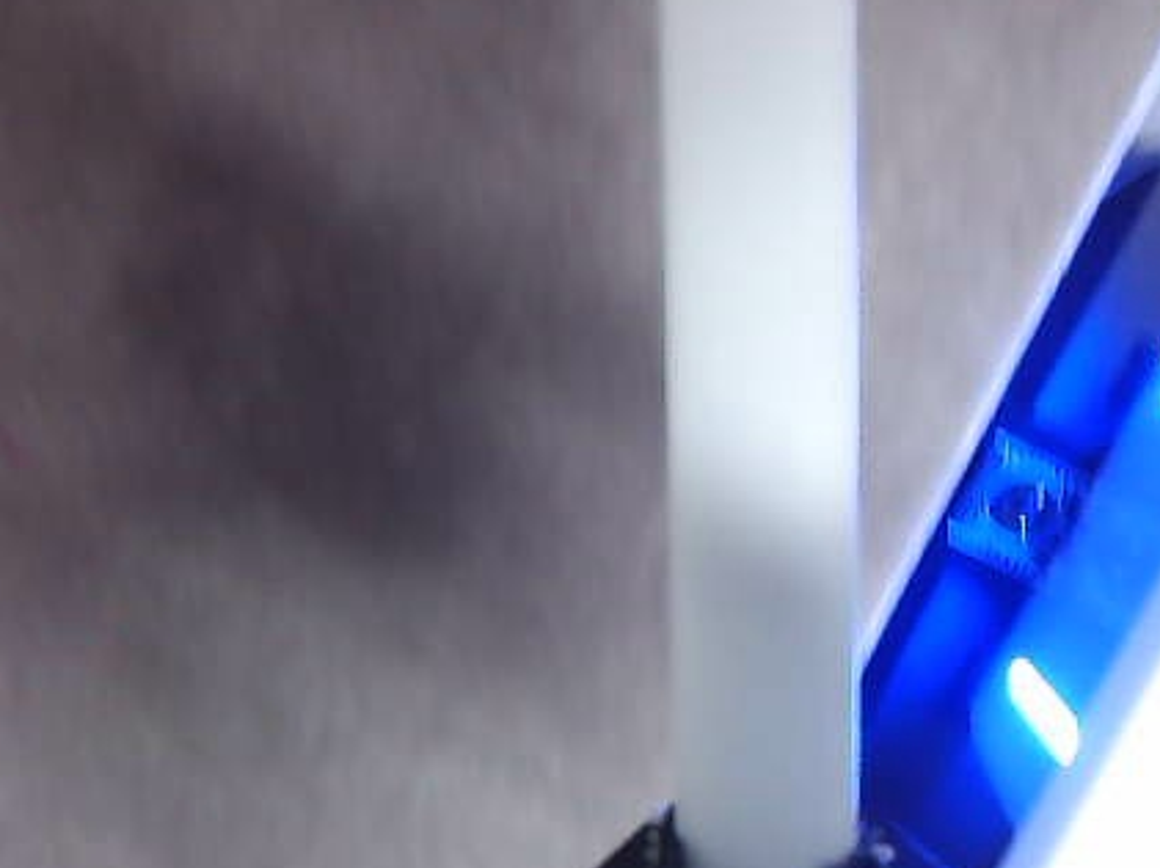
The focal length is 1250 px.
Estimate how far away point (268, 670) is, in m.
0.223
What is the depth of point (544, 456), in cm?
22.1
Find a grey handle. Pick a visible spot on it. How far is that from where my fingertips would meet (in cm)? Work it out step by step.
Where the fingertips would meet: pixel (766, 855), depth: about 13.3 cm
Grey handle: pixel (764, 491), depth: about 11.1 cm
Forward = object depth - fingertip depth = 11.1 - 13.3 = -2.2 cm
Right of the fingertips: about 0.0 cm
Down from the fingertips: about -3.7 cm
Total distance = sqrt(forward^2 + right^2 + down^2) = sqrt((-2.2)^2 + 0.0^2 + (-3.7)^2) = 4.3 cm
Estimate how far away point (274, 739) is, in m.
0.225
